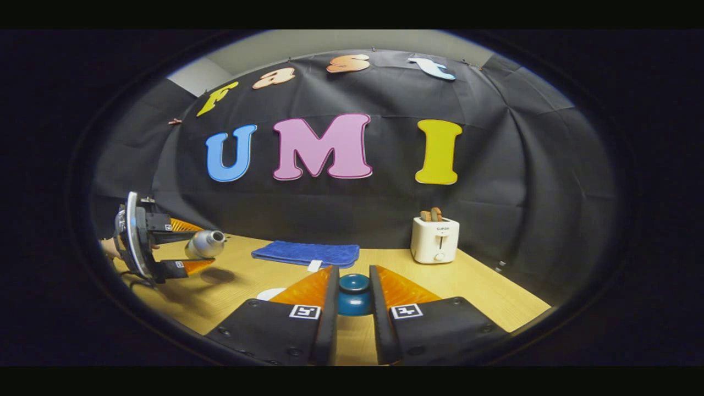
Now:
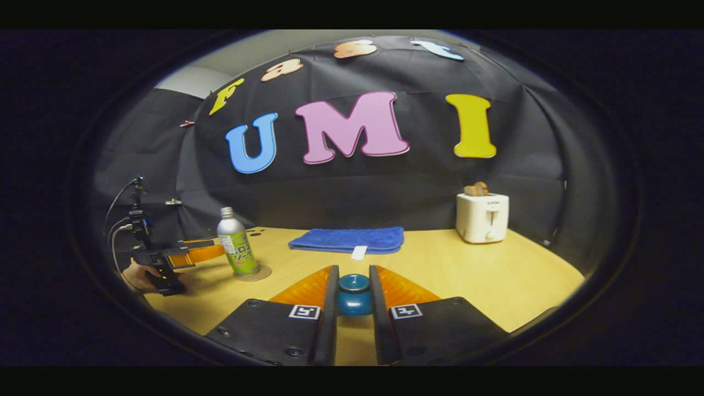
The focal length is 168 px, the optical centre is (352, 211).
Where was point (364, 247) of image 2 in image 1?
[319, 262]
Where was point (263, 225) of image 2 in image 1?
[230, 233]
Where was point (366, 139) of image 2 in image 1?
[333, 161]
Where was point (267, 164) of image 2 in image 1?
[239, 175]
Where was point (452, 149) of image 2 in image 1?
[413, 175]
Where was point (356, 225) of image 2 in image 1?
[314, 241]
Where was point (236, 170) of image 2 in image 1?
[210, 177]
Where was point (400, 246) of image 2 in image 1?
[353, 262]
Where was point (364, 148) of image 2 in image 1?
[330, 170]
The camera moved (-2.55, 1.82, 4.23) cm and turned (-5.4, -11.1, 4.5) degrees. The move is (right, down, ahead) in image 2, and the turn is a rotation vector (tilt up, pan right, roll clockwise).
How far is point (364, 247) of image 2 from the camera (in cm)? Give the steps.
Match in image 1: (319, 262)
Lens distortion: too large to triangulate
Estimated depth ≈ 43.6 cm
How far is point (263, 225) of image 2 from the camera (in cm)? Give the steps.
Match in image 1: (230, 233)
Lens distortion: too large to triangulate
Estimated depth ≈ 76.6 cm
